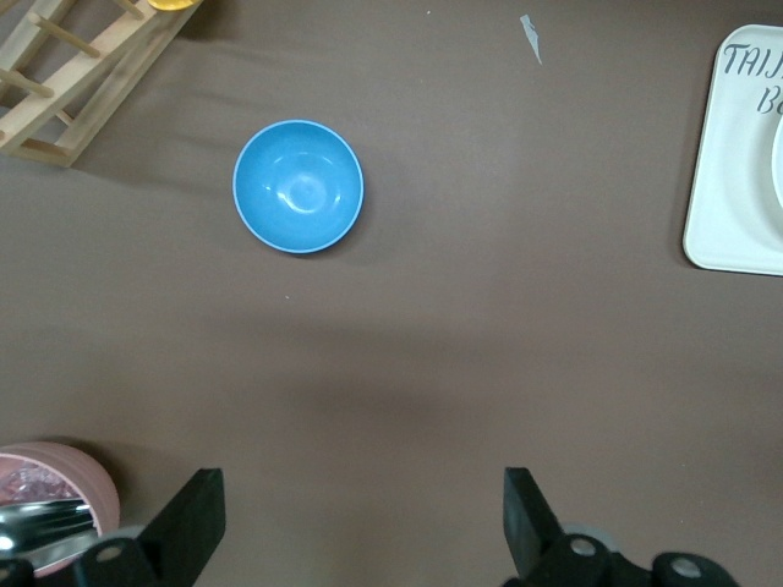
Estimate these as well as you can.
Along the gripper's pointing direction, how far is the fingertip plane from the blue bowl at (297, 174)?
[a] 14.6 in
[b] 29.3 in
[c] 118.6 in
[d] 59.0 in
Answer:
a
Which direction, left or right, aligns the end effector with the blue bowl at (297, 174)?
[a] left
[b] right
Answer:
a
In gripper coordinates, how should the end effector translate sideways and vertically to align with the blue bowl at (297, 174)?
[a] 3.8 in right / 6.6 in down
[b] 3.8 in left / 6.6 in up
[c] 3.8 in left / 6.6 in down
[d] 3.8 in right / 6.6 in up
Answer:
b
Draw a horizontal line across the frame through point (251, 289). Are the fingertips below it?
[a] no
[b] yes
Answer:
b
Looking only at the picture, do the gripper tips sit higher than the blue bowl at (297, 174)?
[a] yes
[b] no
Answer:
b
